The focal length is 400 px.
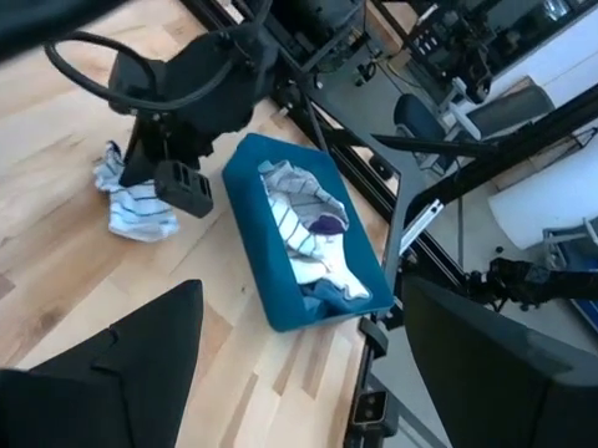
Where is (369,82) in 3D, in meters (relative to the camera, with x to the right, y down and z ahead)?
(0.631, -1.283, 3.720)

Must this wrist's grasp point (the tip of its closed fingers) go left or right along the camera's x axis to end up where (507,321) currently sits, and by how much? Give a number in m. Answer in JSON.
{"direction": "right", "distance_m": 0.038}

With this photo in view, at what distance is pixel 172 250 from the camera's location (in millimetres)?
432

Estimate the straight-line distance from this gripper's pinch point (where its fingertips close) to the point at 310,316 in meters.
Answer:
0.342

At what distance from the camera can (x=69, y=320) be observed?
32.3 cm

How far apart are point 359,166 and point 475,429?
30.69 inches

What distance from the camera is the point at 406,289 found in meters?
0.107

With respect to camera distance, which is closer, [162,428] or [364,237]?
[162,428]

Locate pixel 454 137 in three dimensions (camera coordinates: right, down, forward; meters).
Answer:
(0.856, -0.481, 2.304)

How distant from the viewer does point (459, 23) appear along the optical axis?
2073 mm

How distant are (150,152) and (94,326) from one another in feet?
0.524

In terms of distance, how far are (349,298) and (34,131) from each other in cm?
39.6

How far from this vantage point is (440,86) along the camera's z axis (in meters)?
2.022

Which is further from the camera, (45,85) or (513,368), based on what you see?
(45,85)

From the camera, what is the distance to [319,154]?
63.5 centimetres

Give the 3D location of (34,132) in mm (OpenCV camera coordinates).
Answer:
(-263, -91, 381)

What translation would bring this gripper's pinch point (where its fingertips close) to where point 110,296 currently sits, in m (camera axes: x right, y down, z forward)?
(-0.176, 0.047, 0.248)

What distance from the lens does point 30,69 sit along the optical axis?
0.413 metres

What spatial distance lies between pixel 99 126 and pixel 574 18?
16.548 feet

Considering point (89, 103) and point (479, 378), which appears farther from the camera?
point (89, 103)

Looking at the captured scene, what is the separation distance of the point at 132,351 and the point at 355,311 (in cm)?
46.6

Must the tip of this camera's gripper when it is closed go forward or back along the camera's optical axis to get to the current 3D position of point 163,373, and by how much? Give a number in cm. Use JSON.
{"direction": "back", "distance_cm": 3.5}

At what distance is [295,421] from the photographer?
43.6cm

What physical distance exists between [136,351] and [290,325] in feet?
1.324

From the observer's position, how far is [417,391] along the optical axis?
2.071m

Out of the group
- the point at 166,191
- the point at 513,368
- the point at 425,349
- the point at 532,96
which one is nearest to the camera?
the point at 513,368

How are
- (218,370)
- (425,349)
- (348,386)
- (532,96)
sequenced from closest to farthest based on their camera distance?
(425,349) < (218,370) < (348,386) < (532,96)
